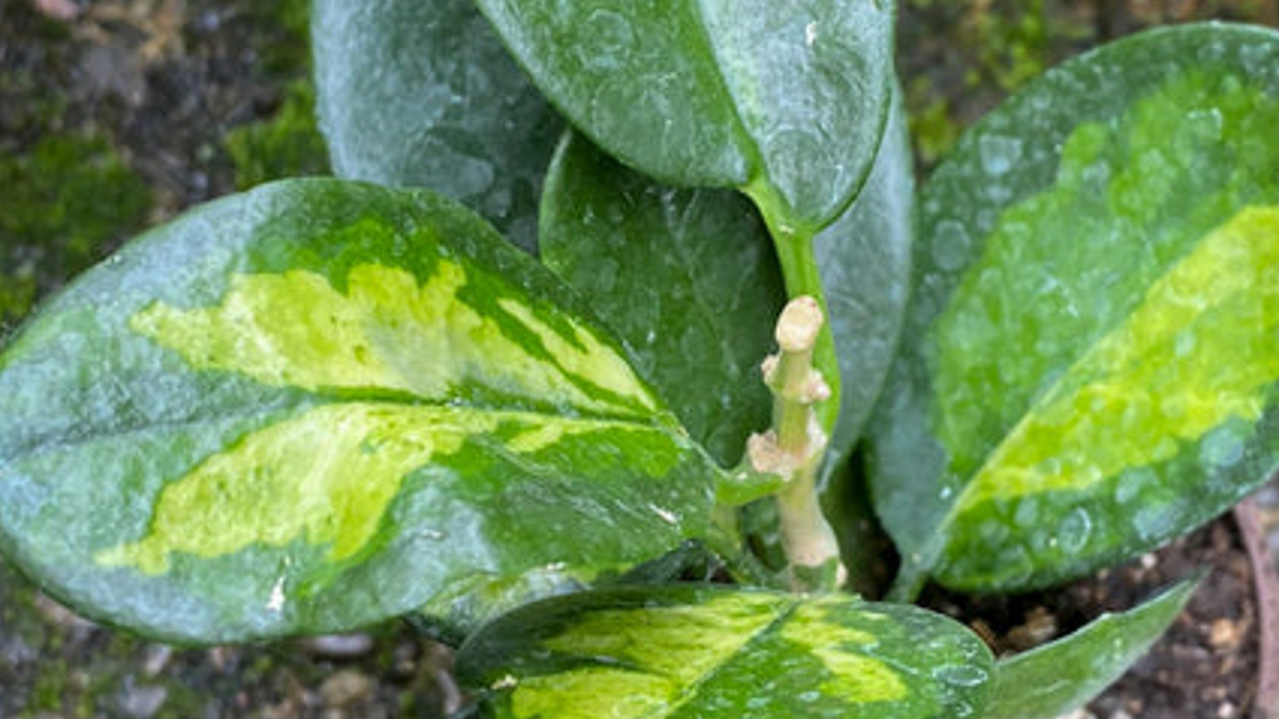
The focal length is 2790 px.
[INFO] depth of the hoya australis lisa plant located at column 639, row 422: 318 mm
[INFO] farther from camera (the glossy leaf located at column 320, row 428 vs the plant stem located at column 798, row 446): the plant stem
